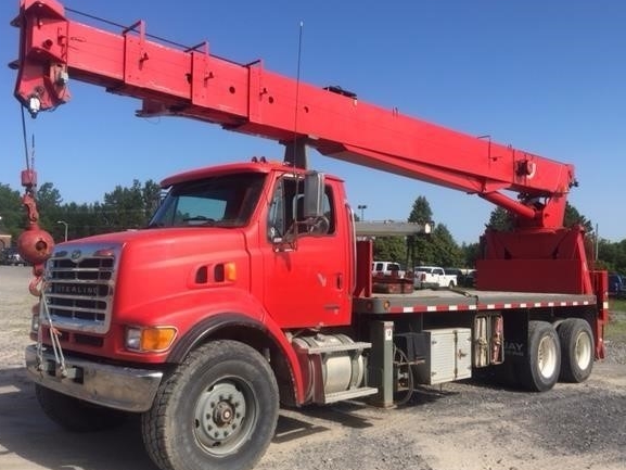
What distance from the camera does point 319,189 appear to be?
675 cm

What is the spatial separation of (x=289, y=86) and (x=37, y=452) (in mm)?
4994

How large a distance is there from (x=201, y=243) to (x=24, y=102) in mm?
2221

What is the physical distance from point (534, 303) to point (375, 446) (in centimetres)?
472

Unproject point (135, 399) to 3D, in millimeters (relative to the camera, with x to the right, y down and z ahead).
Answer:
(-1424, 1319, 5650)

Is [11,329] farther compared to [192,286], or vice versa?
[11,329]

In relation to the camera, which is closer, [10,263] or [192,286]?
[192,286]

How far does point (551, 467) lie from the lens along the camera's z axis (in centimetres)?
676

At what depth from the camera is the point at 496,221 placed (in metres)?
53.9

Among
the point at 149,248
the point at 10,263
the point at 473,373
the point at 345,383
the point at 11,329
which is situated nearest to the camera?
the point at 149,248

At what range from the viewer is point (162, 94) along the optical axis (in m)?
7.55

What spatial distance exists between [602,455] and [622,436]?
0.94 meters

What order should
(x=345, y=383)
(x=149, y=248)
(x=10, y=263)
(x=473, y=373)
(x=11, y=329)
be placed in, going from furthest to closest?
(x=10, y=263), (x=11, y=329), (x=473, y=373), (x=345, y=383), (x=149, y=248)

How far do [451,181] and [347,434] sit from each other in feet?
17.1

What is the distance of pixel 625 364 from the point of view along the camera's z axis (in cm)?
1434

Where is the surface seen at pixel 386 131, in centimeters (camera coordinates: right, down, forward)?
(106, -148, 1012)

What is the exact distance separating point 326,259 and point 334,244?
22cm

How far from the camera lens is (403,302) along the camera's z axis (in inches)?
329

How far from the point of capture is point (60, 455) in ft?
22.0

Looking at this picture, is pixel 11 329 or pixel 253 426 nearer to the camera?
pixel 253 426

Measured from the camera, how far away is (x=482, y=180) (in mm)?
12180

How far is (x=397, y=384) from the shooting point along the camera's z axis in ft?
27.5

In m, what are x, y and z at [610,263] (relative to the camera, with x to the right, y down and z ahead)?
(25.36, 2.40, 60.55)
